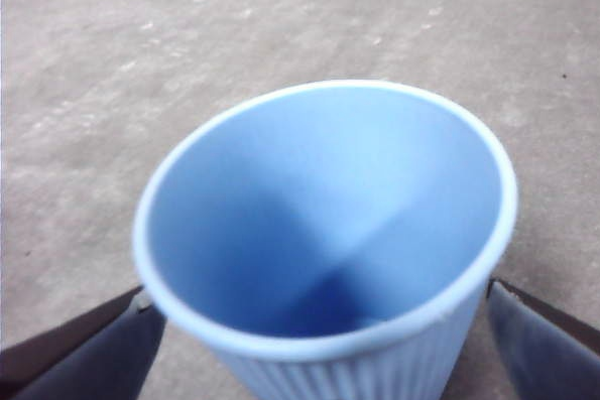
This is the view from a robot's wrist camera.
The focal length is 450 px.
Q: After going 1cm forward, am I still short of the cup at (324, 231)?
1) Yes
2) No
A: 1
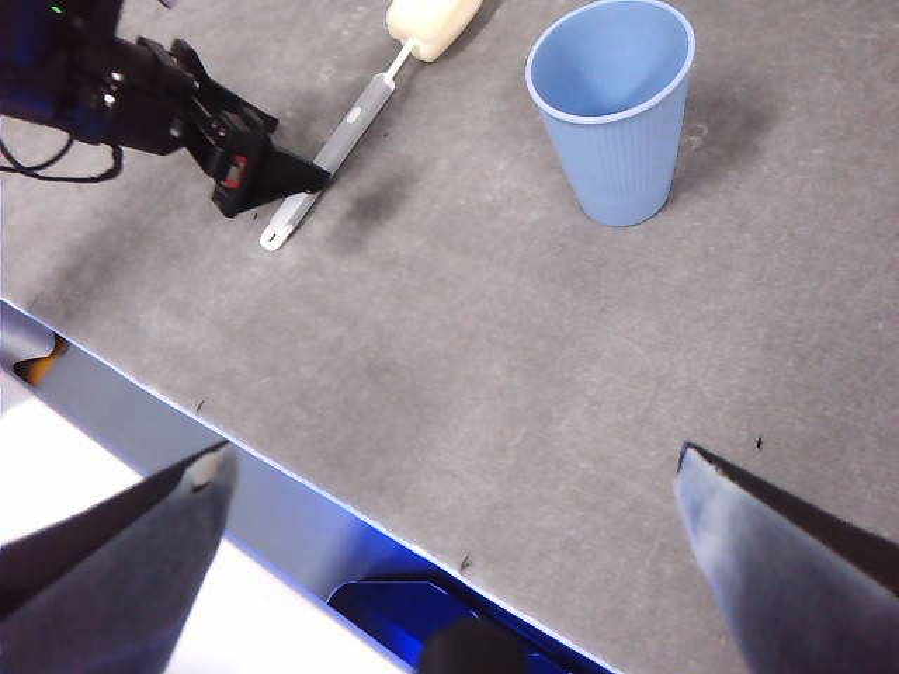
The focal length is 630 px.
Q: After going 10cm forward, am I still short of the blue cup at (607, 73)?
1) Yes
2) No
A: 1
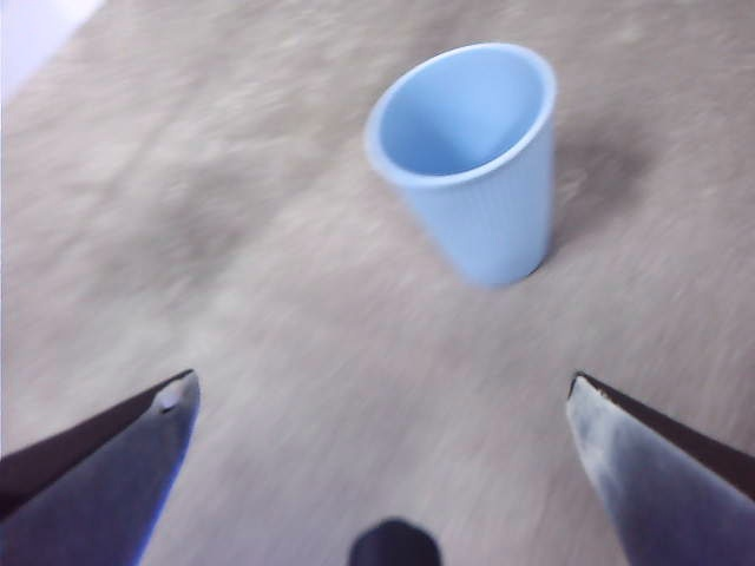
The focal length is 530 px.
Q: After going 31cm forward, am I still short of the blue cup at (460, 135)?
1) Yes
2) No
A: 2
